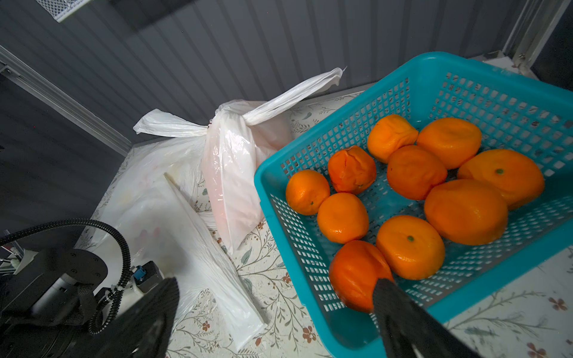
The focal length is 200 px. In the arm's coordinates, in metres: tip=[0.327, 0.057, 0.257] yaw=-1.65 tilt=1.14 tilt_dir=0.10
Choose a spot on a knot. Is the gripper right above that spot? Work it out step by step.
Knot: pixel (245, 116)
Where the gripper would land: (331, 316)
Gap right in the picture ≈ -0.087 m
Gap up in the picture ≈ 0.251 m
Picture right, in the arm's axes = (cos(yaw), sin(yaw)) = (cos(-1.65), sin(-1.65)) = (-0.079, -0.997)
Picture up, in the arm's axes = (-sin(yaw), cos(yaw)) = (0.997, -0.079)
Move = gap right × picture right + gap up × picture up = -0.087 × (-0.079, -0.997) + 0.251 × (0.997, -0.079) = (0.257, 0.067) m
Goal = tip + move = (0.327, 0.057) + (0.257, 0.067) = (0.584, 0.124) m
Distance to move = √(0.257² + 0.067²) = 0.266 m
Lined up (within 0.02 m)? 0.266 ≥ 0.02, so no
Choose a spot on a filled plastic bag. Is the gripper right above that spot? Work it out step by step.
Filled plastic bag: pixel (235, 173)
Where the gripper would land: (331, 316)
Gap right in the picture ≈ -0.117 m
Gap up in the picture ≈ 0.177 m
Picture right, in the arm's axes = (cos(yaw), sin(yaw)) = (cos(-1.65), sin(-1.65)) = (-0.079, -0.997)
Picture up, in the arm's axes = (-sin(yaw), cos(yaw)) = (0.997, -0.079)
Move = gap right × picture right + gap up × picture up = -0.117 × (-0.079, -0.997) + 0.177 × (0.997, -0.079) = (0.186, 0.103) m
Goal = tip + move = (0.327, 0.057) + (0.186, 0.103) = (0.513, 0.160) m
Distance to move = √(0.186² + 0.103²) = 0.213 m
Lined up (within 0.02 m)? 0.213 ≥ 0.02, so no
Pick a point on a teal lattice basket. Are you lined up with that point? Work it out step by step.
Teal lattice basket: pixel (434, 62)
Where the gripper would land: (331, 316)
Gap right in the picture ≈ 0.206 m
Gap up in the picture ≈ 0.297 m
Picture right, in the arm's axes = (cos(yaw), sin(yaw)) = (cos(-1.65), sin(-1.65)) = (-0.079, -0.997)
Picture up, in the arm's axes = (-sin(yaw), cos(yaw)) = (0.997, -0.079)
Move = gap right × picture right + gap up × picture up = 0.206 × (-0.079, -0.997) + 0.297 × (0.997, -0.079) = (0.280, -0.229) m
Goal = tip + move = (0.327, 0.057) + (0.280, -0.229) = (0.607, -0.172) m
Distance to move = √(0.280² + (-0.229)²) = 0.362 m
Lined up (within 0.02 m)? 0.362 ≥ 0.02, so no
